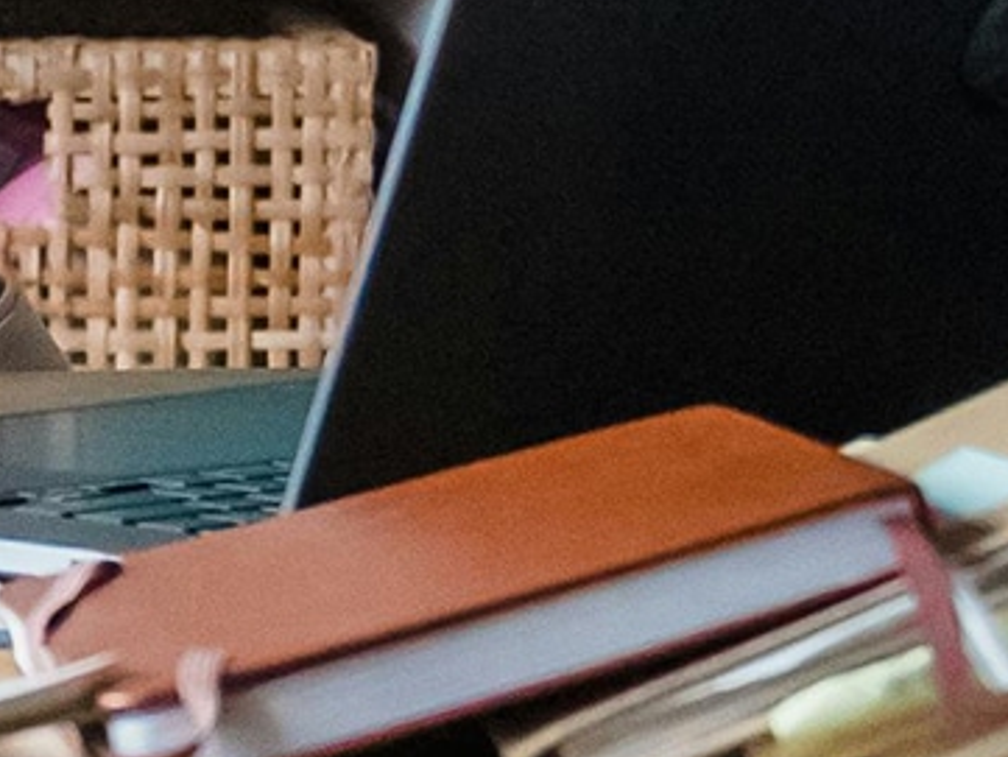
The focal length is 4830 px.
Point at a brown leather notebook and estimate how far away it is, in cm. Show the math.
Pixel: (464, 593)
Endpoints: (29, 660), (908, 484)
Span in pixels = √((908 − 29)² + (660 − 484)²) = 896 px
True span ≈ 15.9 cm
Depth = focal length × true span ÷ span in pixels = 4830 × 15.9 ÷ 896 = 85.7 cm
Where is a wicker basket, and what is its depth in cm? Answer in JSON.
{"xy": [160, 188], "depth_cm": 235.3}
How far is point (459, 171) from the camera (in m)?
0.934
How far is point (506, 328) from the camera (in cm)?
96.7
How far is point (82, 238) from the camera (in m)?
2.354
